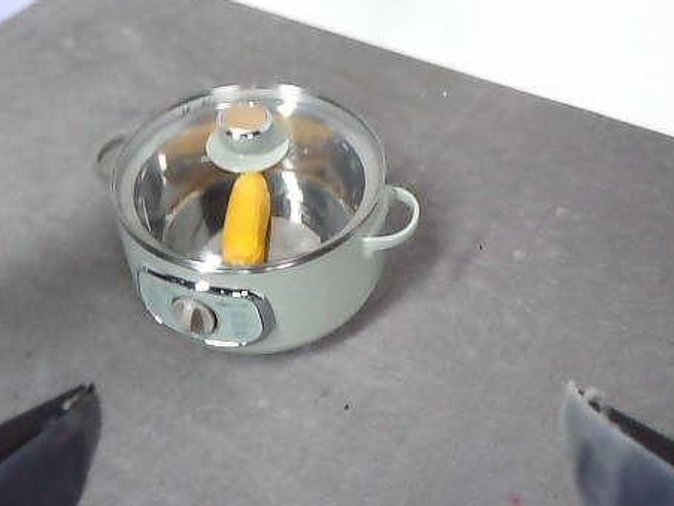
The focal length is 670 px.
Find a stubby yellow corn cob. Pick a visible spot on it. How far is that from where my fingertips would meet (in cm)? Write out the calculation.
Where the fingertips would meet: at (343, 403), depth ≈ 13.4 cm
Stubby yellow corn cob: at (246, 217), depth ≈ 61.6 cm
Forward = object depth - fingertip depth = 61.6 - 13.4 = 48.2 cm
Right of the fingertips ≈ -9.0 cm
Down from the fingertips ≈ -7.8 cm
Straight-line distance = sqrt(forward^2 + right^2 + down^2) = sqrt(48.2^2 + (-9.0)^2 + (-7.8)^2) = 49.6 cm
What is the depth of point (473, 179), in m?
0.78
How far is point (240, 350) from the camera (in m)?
0.59
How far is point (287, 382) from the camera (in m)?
0.61
